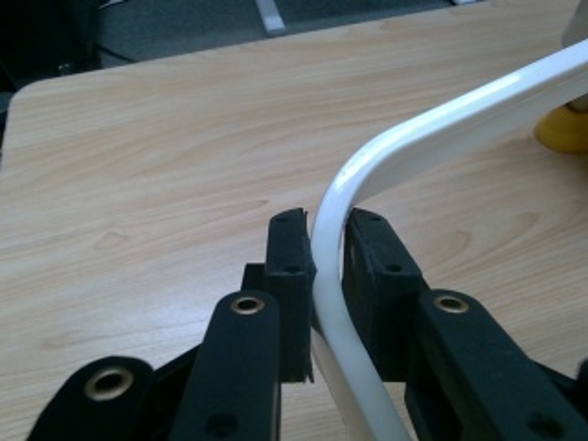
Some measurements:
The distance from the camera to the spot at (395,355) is 8.1 cm.
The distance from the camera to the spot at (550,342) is 21.6 cm.
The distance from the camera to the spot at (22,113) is 31.1 cm.
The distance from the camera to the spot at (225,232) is 25.3 cm.
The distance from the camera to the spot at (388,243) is 9.0 cm.
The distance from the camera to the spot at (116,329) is 21.9 cm.
